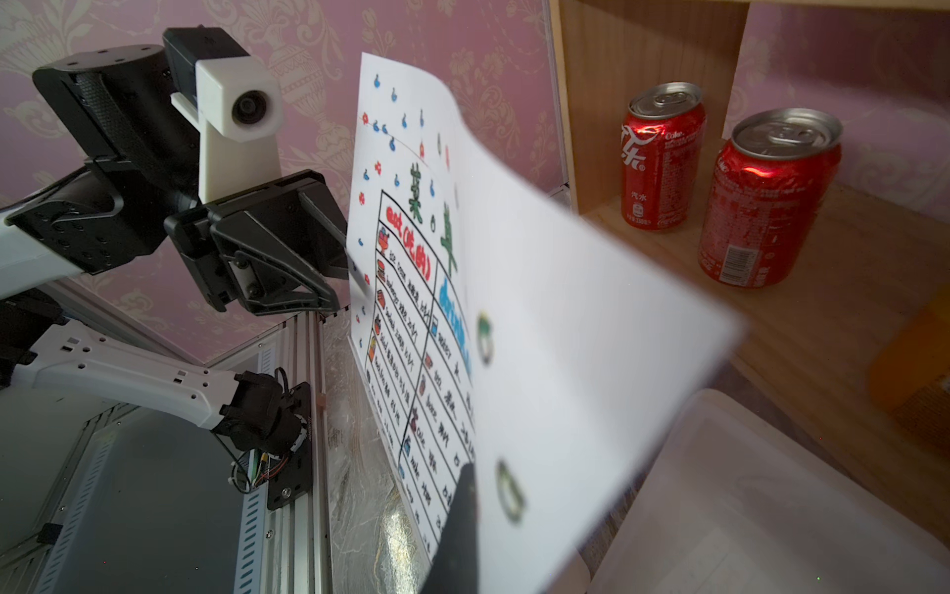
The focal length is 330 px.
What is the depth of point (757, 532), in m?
0.17
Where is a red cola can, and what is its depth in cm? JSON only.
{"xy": [664, 124], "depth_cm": 27.1}
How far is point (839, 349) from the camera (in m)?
0.23
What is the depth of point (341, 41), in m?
0.56
